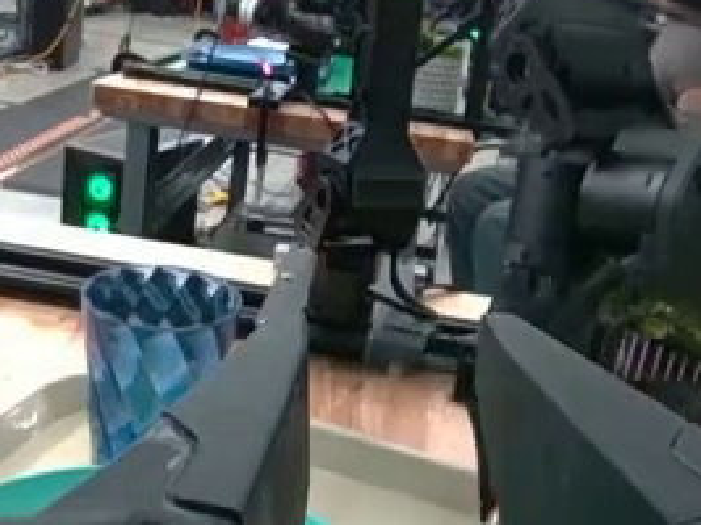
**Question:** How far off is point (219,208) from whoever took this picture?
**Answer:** 273.0 cm

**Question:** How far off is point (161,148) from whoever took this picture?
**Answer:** 200.4 cm

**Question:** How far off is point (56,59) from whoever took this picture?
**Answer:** 517.8 cm

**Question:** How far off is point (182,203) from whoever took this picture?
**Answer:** 224.2 cm

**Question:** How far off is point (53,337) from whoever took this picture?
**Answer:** 67.1 cm

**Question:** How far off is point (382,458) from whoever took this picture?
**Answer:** 54.8 cm

